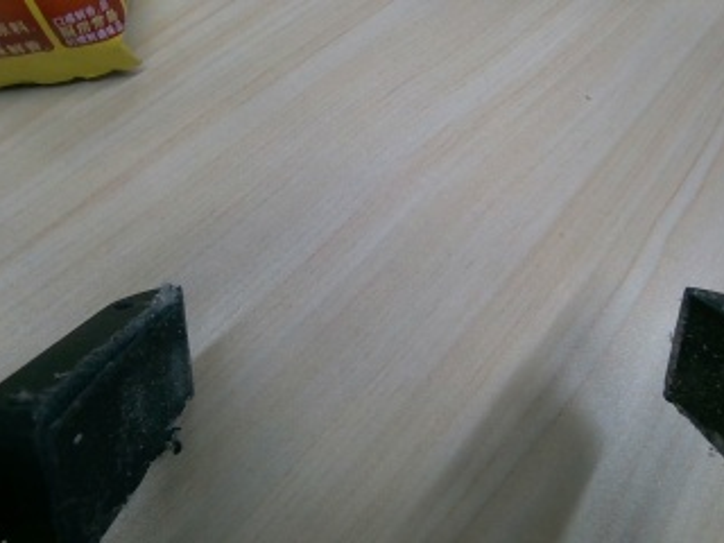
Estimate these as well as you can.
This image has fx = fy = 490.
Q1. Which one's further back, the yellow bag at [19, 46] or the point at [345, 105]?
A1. the point at [345, 105]

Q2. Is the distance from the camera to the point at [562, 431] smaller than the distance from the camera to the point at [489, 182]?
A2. yes

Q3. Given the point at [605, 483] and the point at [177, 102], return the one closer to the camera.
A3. the point at [605, 483]

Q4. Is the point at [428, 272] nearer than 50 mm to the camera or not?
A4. no

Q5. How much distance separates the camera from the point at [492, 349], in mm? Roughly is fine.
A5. 111 mm

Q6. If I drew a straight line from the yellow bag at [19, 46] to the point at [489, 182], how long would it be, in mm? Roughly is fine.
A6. 114 mm

